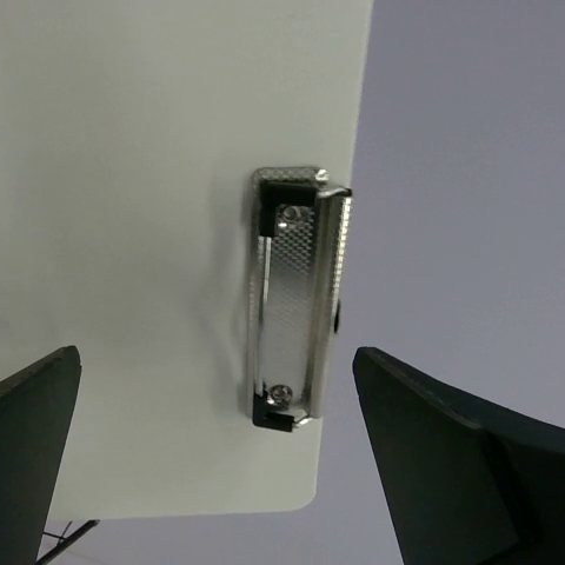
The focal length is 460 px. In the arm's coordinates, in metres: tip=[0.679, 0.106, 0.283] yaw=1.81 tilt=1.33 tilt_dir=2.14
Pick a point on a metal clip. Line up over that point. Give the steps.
Metal clip: pixel (300, 293)
Where the gripper would land: (112, 342)
Offset right in the image ≈ 0.020 m
Offset up in the image ≈ 0.016 m
Image right, in the arm's axes = (cos(yaw), sin(yaw)) = (cos(1.81), sin(1.81)) = (-0.237, 0.972)
Image up, in the arm's axes = (-sin(yaw), cos(yaw)) = (-0.972, -0.237)
Move = offset right × image right + offset up × image up = 0.020 × (-0.237, 0.972) + 0.016 × (-0.972, -0.237) = (-0.020, 0.016) m
New position = tip + move = (0.679, 0.106) + (-0.020, 0.016) = (0.659, 0.122) m
Distance to move = √((-0.020)² + 0.016²) = 0.026 m
Lined up before the move (within 0.02 m)? 0.026 ≥ 0.02, so no
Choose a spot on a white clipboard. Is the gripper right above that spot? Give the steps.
White clipboard: pixel (75, 177)
Where the gripper would land: (112, 342)
Offset right in the image ≈ -0.001 m
Offset up in the image ≈ 0.057 m
Image right, in the arm's axes = (cos(yaw), sin(yaw)) = (cos(1.81), sin(1.81)) = (-0.237, 0.972)
Image up, in the arm's axes = (-sin(yaw), cos(yaw)) = (-0.972, -0.237)
Move = offset right × image right + offset up × image up = -0.001 × (-0.237, 0.972) + 0.057 × (-0.972, -0.237) = (-0.055, -0.014) m
New position = tip + move = (0.679, 0.106) + (-0.055, -0.014) = (0.624, 0.092) m
Distance to move = √((-0.055)² + (-0.014)²) = 0.057 m
Lined up (within 0.02 m)? 0.057 ≥ 0.02, so no
